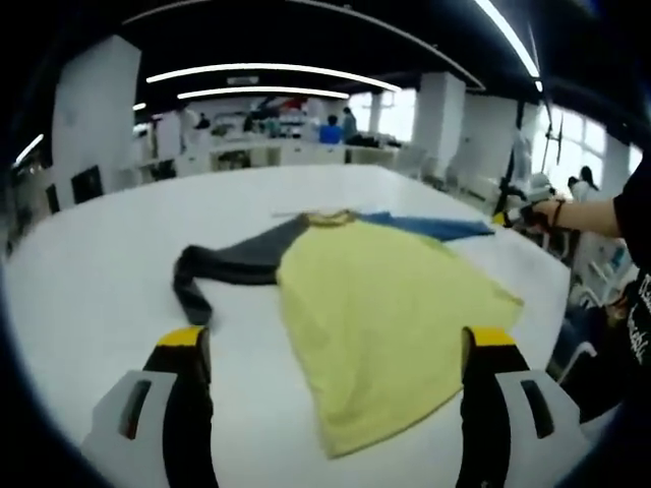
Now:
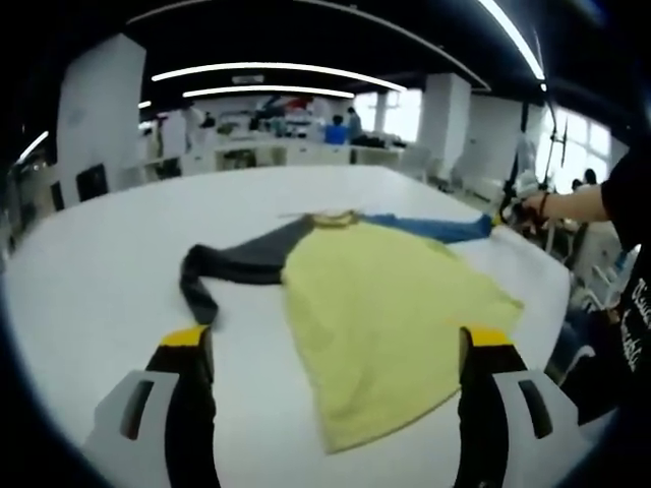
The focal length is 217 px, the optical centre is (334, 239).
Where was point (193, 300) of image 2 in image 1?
[187, 302]
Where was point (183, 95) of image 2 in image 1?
[178, 96]
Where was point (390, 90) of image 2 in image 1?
[384, 90]
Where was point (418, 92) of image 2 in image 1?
[413, 91]
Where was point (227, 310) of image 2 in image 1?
[221, 312]
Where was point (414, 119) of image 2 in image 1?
[409, 118]
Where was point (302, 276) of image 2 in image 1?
[298, 275]
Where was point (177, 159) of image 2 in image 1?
[172, 160]
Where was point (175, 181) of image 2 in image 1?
[169, 182]
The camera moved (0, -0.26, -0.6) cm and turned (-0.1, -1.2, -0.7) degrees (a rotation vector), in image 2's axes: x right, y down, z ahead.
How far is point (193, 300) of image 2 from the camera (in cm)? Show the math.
Same point in image 1: (187, 302)
Lens distortion: too large to triangulate
Depth ≈ 22.9 cm
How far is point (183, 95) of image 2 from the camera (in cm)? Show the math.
Same point in image 1: (178, 96)
Lens distortion: too large to triangulate
Depth ≈ 398.2 cm
